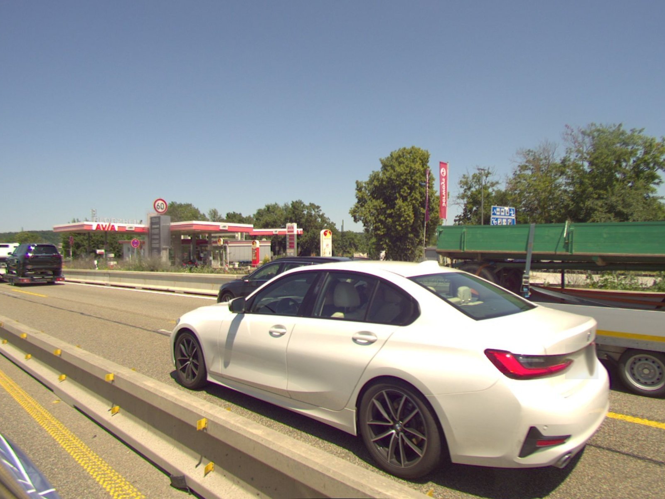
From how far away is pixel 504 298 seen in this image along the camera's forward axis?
250 centimetres

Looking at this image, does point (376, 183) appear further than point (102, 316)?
Yes

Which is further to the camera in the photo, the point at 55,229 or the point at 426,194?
the point at 55,229

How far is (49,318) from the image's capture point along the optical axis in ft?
34.8

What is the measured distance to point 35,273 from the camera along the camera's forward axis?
22852 millimetres

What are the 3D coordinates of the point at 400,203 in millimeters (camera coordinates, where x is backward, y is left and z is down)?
(-33657, -5573, -3674)

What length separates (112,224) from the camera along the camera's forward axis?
48.5m

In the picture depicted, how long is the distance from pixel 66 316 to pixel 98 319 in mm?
1335

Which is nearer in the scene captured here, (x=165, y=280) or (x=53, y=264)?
(x=165, y=280)

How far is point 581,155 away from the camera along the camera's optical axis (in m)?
38.2

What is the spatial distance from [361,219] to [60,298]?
24.2 m

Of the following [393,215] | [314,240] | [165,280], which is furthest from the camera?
[314,240]

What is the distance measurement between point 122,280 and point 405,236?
2146 cm

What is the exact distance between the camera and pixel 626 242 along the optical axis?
178 inches

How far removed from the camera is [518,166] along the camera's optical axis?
1948 inches

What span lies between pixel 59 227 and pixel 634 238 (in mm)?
60523

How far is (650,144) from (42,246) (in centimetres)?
5062

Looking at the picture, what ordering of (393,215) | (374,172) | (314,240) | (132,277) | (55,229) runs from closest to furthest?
(132,277) → (393,215) → (374,172) → (55,229) → (314,240)

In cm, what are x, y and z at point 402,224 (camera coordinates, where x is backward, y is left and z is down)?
(-3318, -570, -193)

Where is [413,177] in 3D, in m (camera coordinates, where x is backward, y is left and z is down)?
(-34.02, -6.72, -5.80)

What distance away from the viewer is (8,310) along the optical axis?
41.2 feet

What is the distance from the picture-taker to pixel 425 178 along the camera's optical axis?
117 feet

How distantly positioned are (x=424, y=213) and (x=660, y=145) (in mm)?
28148
